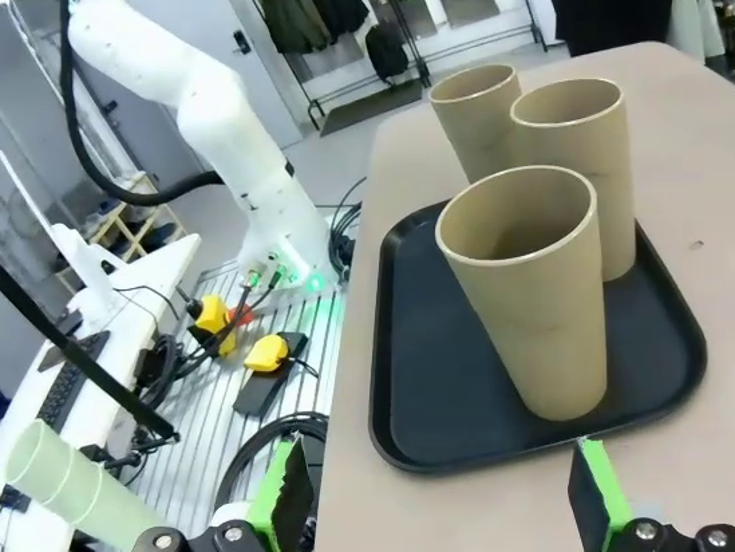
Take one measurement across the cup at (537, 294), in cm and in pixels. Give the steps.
Physical size ≈ 7.3 cm
Endpoints: (484, 323), (600, 260)
Size in pixels = sqrt((600 - 484)^2 + (323 - 260)^2) = 132 px
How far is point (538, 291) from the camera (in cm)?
23.4
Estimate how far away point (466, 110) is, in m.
0.39
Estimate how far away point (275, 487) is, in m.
0.12
